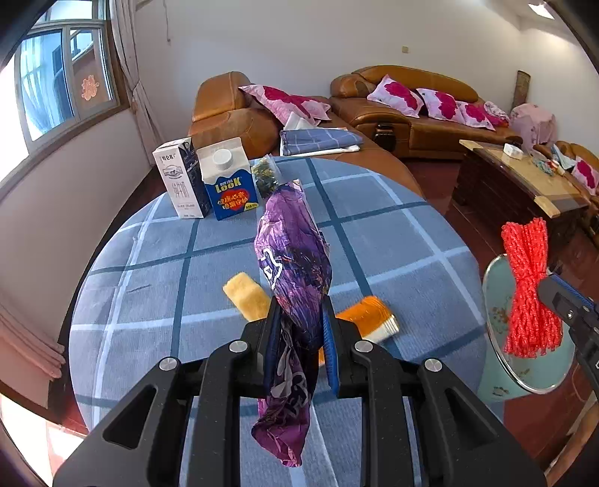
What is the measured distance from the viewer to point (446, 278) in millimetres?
222

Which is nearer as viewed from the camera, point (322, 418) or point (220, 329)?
point (322, 418)

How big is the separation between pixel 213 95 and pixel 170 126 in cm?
136.3

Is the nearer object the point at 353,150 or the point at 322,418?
the point at 322,418

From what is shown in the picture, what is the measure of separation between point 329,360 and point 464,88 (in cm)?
328.6

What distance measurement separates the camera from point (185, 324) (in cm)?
22.0

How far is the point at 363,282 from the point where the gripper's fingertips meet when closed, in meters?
0.131

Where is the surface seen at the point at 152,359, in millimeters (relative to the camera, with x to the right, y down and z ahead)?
(-156, 119, 187)

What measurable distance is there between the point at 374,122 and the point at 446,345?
173.8 centimetres

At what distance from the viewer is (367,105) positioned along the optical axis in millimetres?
1585

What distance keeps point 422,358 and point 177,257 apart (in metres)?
0.321

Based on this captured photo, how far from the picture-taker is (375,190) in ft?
1.162

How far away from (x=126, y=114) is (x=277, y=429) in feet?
8.226

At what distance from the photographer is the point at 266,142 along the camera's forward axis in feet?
3.492

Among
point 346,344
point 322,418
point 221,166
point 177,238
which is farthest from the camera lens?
point 177,238

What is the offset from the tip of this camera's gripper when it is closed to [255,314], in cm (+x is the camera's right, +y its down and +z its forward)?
(-4.0, 2.7, 7.3)

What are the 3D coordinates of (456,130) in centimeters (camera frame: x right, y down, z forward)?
(140.1, -104.1, 152.8)

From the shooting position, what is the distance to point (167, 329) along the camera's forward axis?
214 millimetres

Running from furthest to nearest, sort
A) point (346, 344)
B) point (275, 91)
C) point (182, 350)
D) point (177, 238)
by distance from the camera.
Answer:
1. point (275, 91)
2. point (177, 238)
3. point (182, 350)
4. point (346, 344)

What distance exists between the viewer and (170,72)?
1.595 m

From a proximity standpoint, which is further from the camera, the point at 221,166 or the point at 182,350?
the point at 221,166

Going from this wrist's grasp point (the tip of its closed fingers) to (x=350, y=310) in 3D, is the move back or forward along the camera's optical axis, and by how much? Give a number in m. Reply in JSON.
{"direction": "forward", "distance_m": 0.075}

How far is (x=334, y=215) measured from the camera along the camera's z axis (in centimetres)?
32.5

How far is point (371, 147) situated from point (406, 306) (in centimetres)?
103.2

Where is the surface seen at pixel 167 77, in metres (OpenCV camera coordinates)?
(-1.371, -1.749, 1.621)

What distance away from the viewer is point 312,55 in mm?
1787

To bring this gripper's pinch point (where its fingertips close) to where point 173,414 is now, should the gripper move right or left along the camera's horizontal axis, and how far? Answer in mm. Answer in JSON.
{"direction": "left", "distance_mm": 36}
